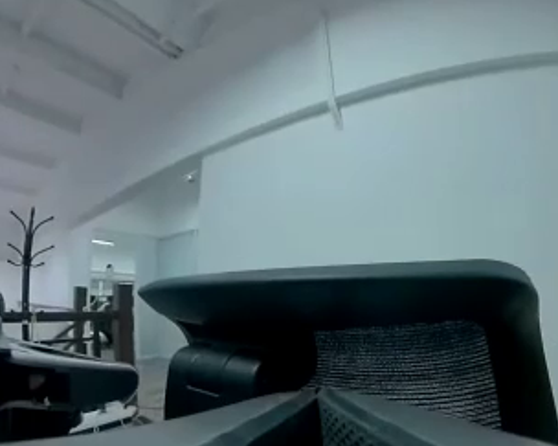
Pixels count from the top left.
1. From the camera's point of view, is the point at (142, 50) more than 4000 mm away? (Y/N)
N.
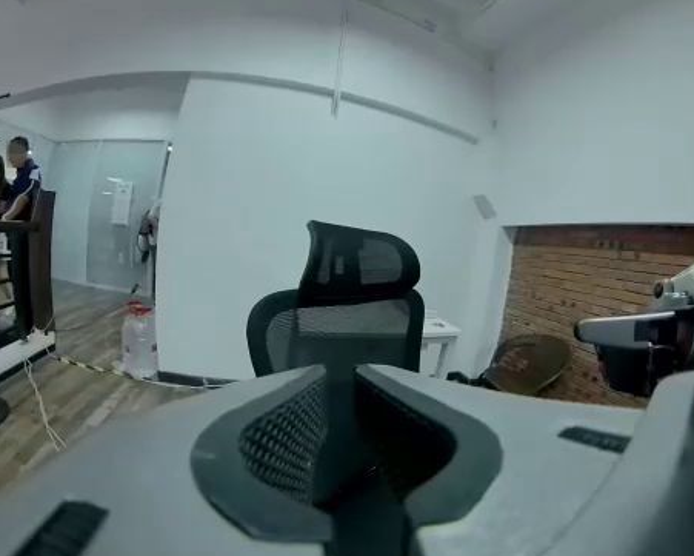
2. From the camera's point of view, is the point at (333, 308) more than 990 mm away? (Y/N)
N.
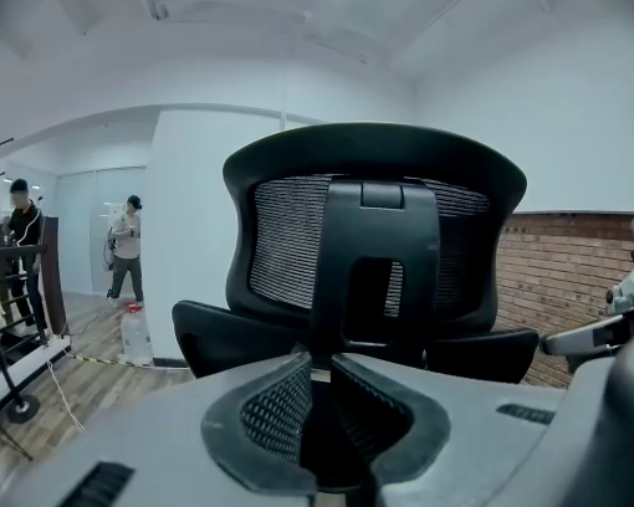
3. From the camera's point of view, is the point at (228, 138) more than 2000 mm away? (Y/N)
N.
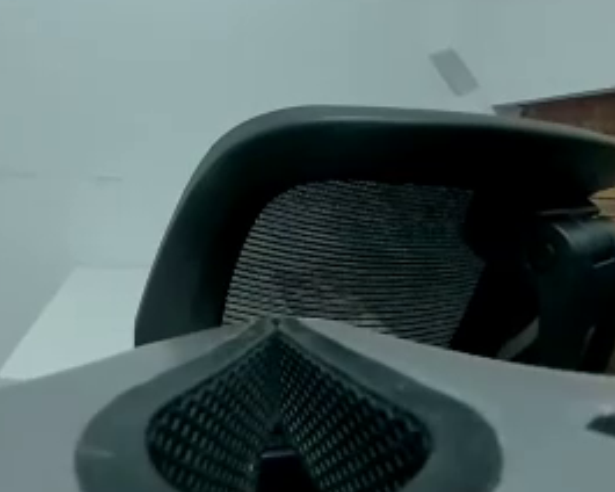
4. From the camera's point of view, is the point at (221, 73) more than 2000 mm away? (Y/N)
N.
